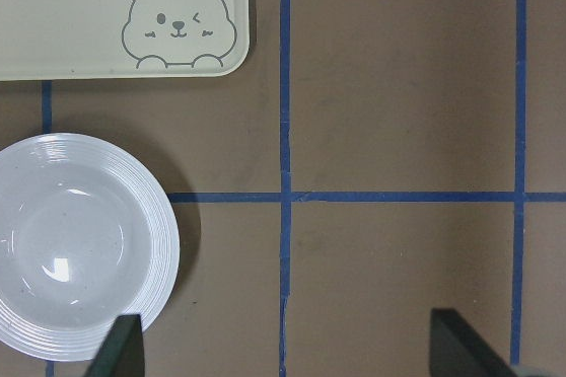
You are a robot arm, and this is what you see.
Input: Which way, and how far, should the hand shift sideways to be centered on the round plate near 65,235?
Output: 199 mm left, roughly.
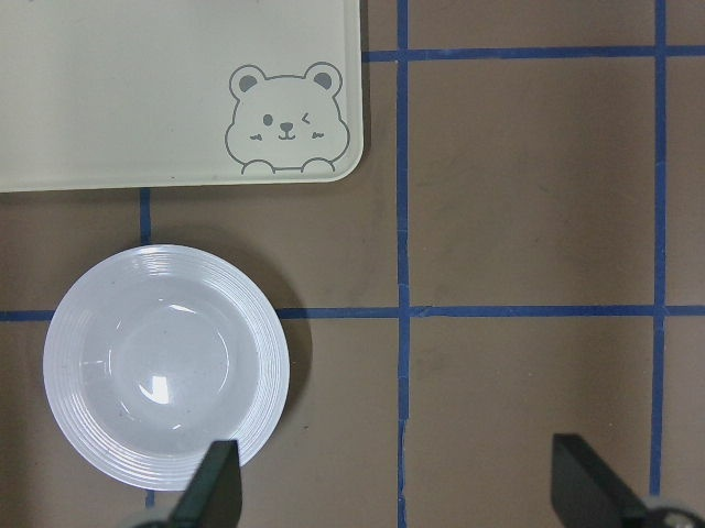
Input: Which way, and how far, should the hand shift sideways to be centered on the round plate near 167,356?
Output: 189 mm left, roughly.
